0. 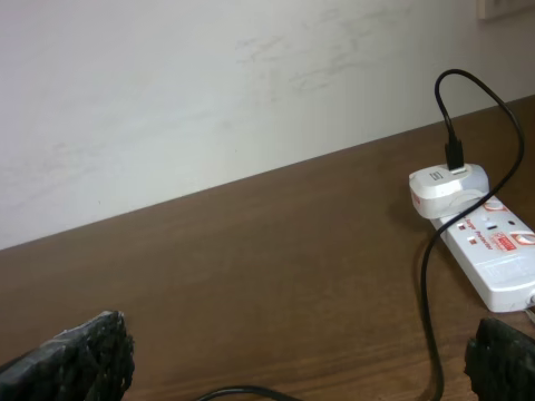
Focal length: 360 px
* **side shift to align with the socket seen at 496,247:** right: 158 mm
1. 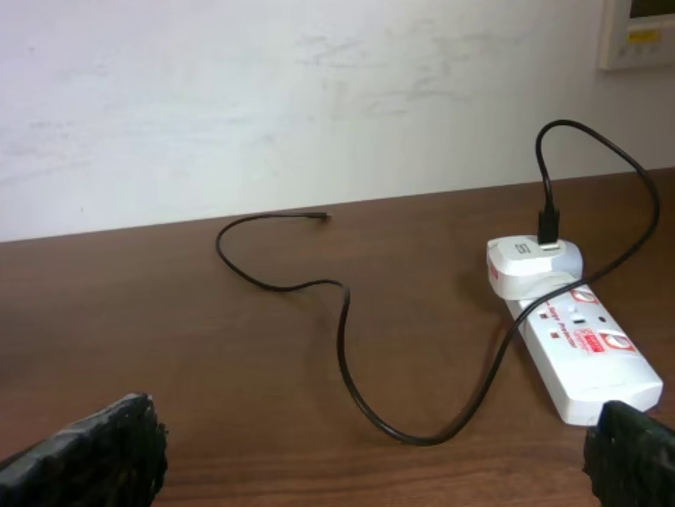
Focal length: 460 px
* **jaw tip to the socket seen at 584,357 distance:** 248 mm
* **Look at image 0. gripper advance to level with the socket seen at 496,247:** 184 mm
